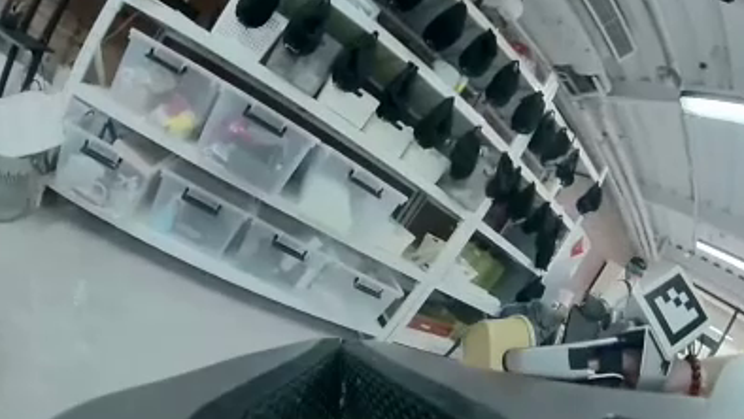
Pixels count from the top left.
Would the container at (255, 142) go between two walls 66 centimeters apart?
yes

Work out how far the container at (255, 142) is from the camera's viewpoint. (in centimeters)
103.9

